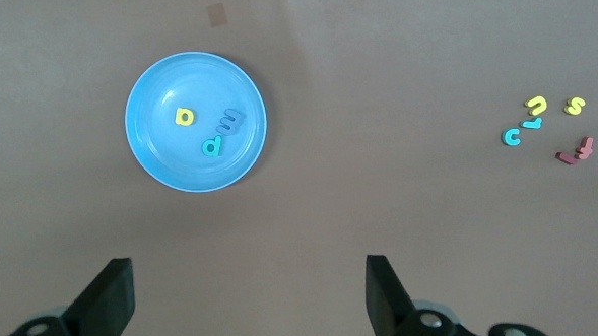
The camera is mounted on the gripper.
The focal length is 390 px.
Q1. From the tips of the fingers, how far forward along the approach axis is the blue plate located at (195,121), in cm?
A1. 40.7

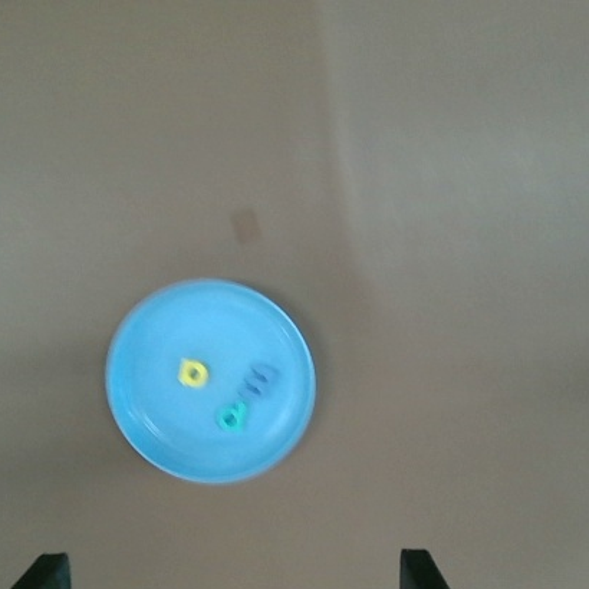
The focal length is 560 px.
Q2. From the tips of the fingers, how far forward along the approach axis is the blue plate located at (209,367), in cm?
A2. 38.9

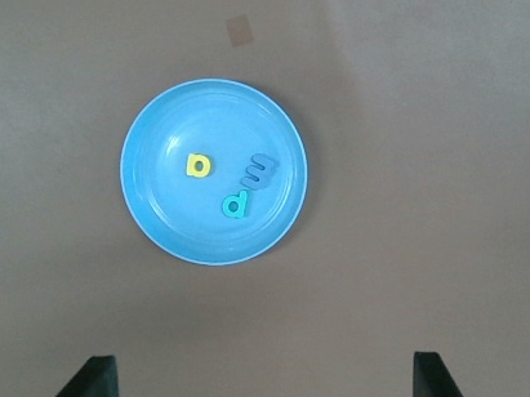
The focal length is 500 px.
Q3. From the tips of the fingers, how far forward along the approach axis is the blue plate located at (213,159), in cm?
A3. 38.6

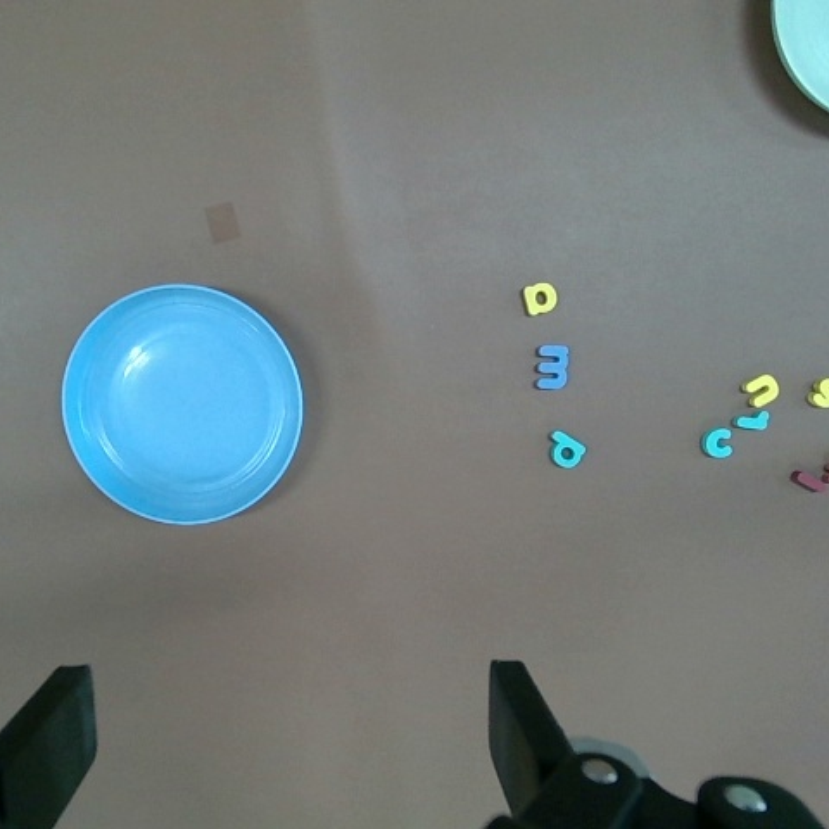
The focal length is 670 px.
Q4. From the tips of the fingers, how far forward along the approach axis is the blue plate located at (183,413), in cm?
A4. 40.8

